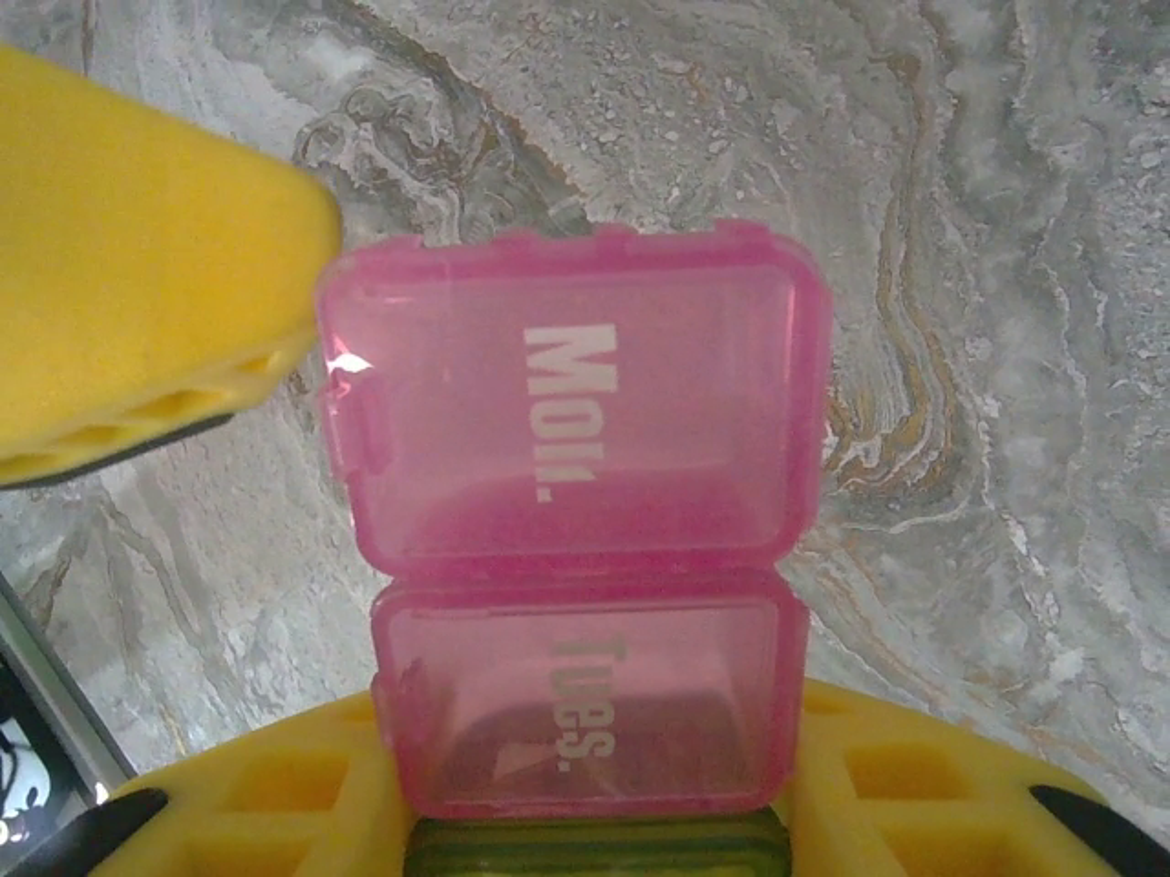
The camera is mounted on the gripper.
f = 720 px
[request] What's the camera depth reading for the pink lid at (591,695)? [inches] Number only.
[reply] 2.6
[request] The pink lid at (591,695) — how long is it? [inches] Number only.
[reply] 1.6
